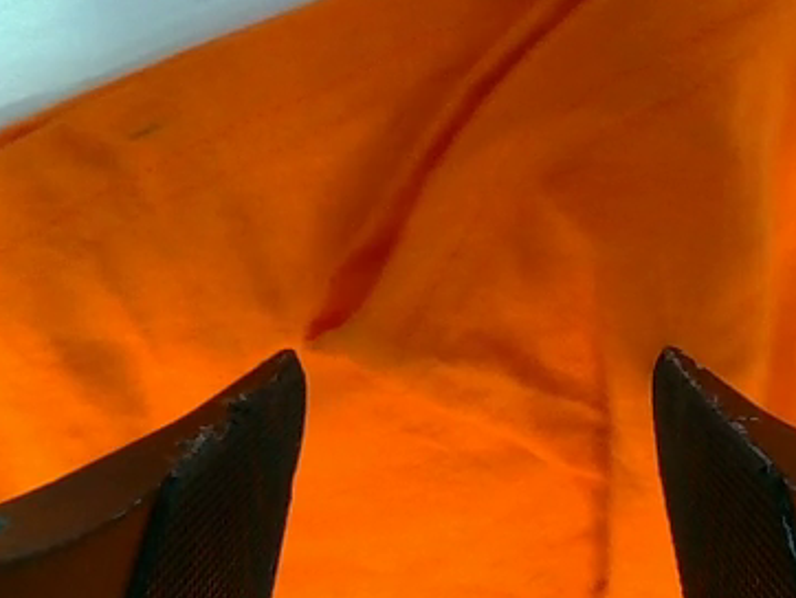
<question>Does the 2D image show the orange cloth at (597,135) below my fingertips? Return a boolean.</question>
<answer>False</answer>
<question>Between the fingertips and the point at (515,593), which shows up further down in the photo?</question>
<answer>The point at (515,593)</answer>
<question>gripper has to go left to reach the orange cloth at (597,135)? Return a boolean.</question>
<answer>False</answer>
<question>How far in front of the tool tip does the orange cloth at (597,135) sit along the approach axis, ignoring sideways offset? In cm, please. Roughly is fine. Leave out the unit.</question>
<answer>3</answer>
